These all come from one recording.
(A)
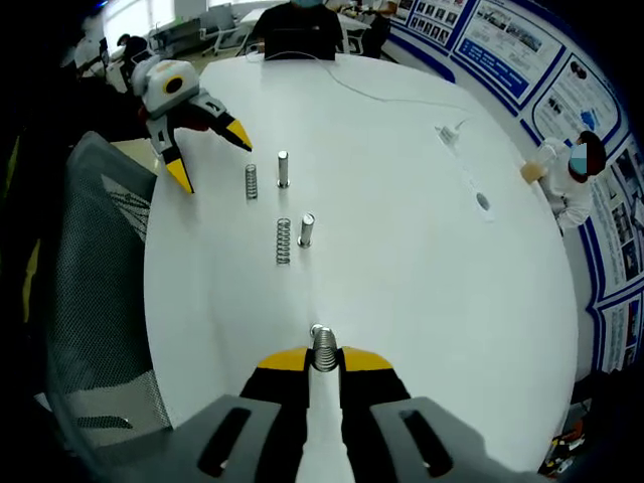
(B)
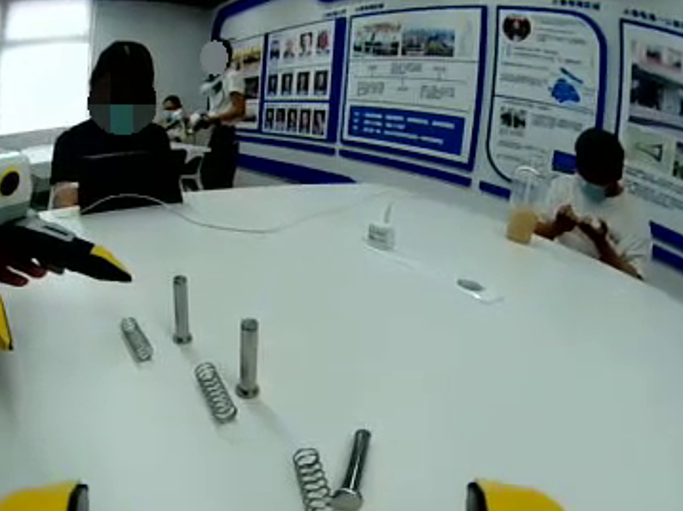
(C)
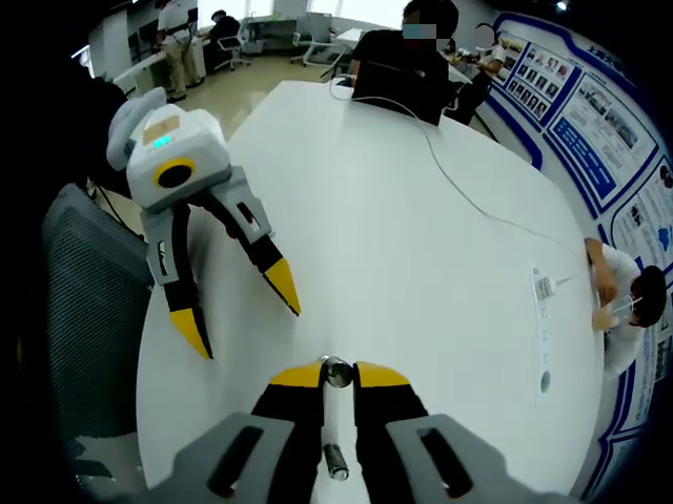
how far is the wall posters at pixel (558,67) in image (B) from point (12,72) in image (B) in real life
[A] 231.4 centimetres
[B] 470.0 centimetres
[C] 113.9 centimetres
[B]
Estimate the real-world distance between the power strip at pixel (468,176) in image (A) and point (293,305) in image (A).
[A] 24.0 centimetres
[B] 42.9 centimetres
[B]
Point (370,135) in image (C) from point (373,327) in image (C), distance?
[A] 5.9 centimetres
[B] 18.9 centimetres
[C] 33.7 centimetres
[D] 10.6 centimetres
[C]
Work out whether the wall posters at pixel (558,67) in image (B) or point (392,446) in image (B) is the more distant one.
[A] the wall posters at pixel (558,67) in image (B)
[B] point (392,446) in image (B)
[A]
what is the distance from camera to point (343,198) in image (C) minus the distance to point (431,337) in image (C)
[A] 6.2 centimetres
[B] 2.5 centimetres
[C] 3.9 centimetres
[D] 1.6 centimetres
[A]
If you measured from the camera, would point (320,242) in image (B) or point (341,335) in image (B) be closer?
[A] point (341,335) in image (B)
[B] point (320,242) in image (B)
[A]
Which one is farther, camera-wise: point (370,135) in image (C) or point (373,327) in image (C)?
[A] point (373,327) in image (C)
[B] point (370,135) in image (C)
[B]
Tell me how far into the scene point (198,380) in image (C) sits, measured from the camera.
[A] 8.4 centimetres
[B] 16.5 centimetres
[B]
